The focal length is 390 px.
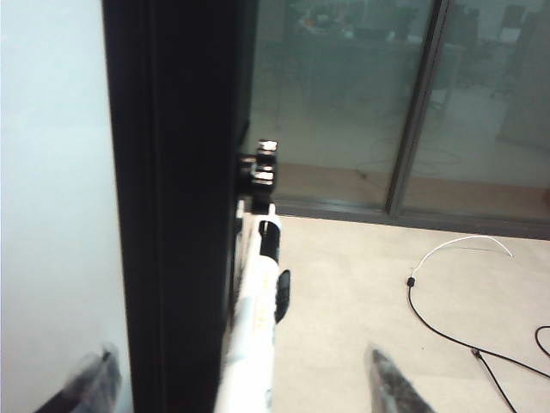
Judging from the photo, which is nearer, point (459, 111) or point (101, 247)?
point (101, 247)

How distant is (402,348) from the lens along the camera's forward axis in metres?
1.291

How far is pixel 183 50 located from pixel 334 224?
6.161 ft

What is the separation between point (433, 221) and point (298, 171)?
730 mm

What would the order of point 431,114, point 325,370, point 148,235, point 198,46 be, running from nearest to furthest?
point 198,46
point 148,235
point 325,370
point 431,114

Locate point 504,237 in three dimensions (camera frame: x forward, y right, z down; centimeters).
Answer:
(202.2, 115.8, 16.3)

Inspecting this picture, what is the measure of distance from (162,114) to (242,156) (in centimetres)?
2.5

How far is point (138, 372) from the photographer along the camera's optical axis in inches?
5.73

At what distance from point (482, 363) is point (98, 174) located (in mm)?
1458

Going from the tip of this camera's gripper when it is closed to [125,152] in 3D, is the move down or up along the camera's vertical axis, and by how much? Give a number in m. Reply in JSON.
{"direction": "up", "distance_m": 0.051}

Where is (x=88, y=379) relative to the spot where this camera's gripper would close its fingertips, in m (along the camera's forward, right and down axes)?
(-0.012, -0.032, 0.000)

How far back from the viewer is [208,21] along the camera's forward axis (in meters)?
0.084

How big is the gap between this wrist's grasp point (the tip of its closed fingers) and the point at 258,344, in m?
0.023

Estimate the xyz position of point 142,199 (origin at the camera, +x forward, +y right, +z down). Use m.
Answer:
(0.109, -0.038, -0.002)

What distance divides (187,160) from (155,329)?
0.201 ft

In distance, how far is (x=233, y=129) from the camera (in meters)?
0.096

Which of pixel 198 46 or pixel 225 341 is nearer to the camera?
pixel 198 46

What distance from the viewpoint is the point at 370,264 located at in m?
1.676

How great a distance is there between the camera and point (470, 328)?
1434 mm

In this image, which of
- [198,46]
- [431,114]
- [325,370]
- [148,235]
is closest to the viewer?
[198,46]

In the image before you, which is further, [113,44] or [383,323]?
[383,323]

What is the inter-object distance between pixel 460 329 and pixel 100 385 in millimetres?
1555

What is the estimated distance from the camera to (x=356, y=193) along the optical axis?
1838mm

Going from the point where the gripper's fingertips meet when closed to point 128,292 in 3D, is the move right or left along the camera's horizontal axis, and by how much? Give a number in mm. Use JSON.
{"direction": "left", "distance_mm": 41}

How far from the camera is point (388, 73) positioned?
1.581m

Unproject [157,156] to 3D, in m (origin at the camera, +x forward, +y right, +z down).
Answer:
(0.098, -0.031, -0.012)

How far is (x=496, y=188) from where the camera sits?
188.1 cm
